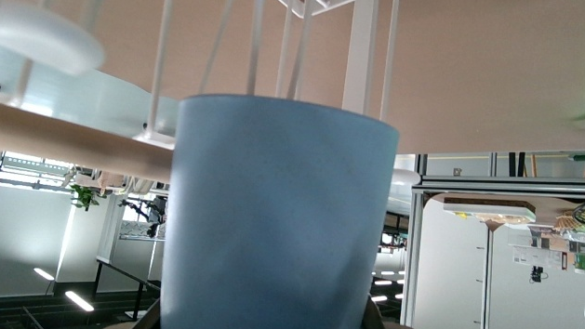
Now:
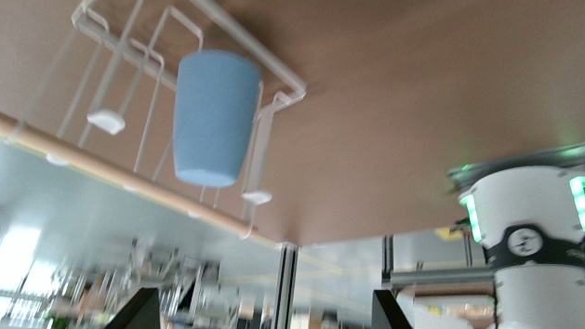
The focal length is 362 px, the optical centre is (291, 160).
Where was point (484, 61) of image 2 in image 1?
out of view
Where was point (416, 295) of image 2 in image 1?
[446, 200]
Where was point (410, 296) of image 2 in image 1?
[440, 202]
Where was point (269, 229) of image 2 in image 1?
hidden
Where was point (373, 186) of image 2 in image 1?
[472, 104]
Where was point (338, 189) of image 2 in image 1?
[419, 104]
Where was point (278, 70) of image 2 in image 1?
out of view
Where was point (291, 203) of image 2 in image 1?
hidden
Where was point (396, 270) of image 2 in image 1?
[428, 176]
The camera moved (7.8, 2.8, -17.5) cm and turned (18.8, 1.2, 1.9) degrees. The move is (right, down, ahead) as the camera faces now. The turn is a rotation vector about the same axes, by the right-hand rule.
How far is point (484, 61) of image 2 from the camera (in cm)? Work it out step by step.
In image 1: out of view, so can't triangulate
Depth by eye ~ 36.8 cm
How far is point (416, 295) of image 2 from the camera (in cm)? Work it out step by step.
In image 1: (446, 200)
Lens distortion: small
Without the rotation = (446, 200) rotated by (-18.8, -1.2, -1.9) degrees = (455, 323)
Parallax in x = 455 - 416 = 39 px
Pixels from centre = 455 - 291 = 164 px
Depth = (focal length * move right - pixels from centre * move ahead) / parallax = (362 * 7.8 - 164 * (-17.5)) / 39 = (2823.6 - (-2870)) / 39 = 5693.6 / 39 = 146.0 cm
